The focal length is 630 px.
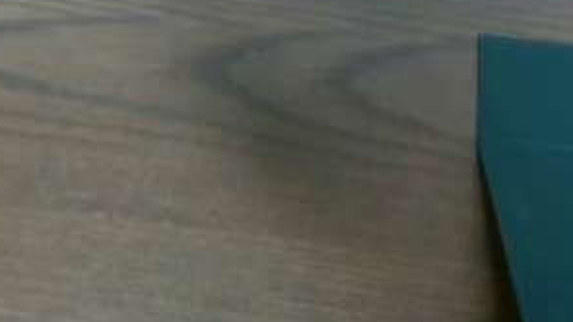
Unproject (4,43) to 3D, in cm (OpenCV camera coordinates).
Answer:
(-19.8, -8.3, 41.7)

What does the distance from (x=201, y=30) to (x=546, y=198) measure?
24.0cm

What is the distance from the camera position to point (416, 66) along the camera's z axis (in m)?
0.44

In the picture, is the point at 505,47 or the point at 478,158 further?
the point at 505,47

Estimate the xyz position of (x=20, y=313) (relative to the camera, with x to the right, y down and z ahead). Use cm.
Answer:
(-15.9, 9.2, 35.6)

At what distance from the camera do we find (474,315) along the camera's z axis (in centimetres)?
39.0

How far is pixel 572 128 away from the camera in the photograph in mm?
439

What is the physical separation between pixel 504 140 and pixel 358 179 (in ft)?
0.32

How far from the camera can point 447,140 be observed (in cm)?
42.7

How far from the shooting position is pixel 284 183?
0.41 metres

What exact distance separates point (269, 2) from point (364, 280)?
20.1cm

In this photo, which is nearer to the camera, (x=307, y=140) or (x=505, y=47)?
(x=307, y=140)

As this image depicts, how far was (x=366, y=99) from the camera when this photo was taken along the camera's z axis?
1.416 feet

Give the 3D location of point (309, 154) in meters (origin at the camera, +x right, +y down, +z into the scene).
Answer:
(0.013, -0.004, 0.414)

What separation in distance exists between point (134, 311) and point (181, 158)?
10.1 cm

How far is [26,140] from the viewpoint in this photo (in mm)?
395

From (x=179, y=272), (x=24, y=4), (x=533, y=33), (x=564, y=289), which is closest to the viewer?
(x=564, y=289)

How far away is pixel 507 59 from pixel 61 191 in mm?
307

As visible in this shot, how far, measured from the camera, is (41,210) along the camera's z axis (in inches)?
14.94

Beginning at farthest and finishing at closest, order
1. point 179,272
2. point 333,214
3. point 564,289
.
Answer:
point 333,214
point 179,272
point 564,289

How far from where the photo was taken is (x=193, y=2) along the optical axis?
445 mm

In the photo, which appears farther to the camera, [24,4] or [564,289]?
[24,4]

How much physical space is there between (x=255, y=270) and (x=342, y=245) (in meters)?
0.06
